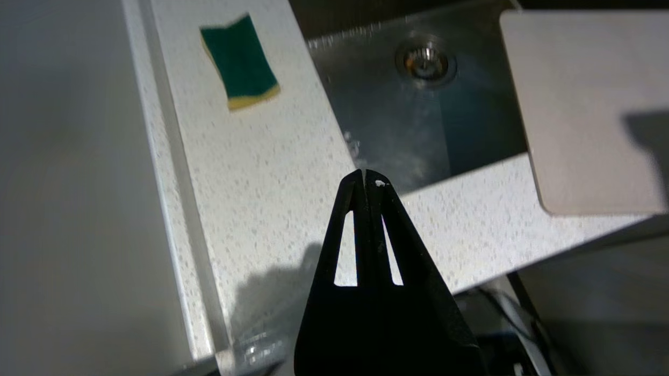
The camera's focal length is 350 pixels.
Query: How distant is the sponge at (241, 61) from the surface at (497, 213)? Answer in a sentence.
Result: It's about 29.8cm.
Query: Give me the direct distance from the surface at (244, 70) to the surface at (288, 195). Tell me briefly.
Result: Around 13.8cm, point to point.
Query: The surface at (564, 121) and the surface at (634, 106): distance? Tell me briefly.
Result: Close to 8.5cm.
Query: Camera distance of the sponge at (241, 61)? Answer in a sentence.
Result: The depth is 36.1cm.
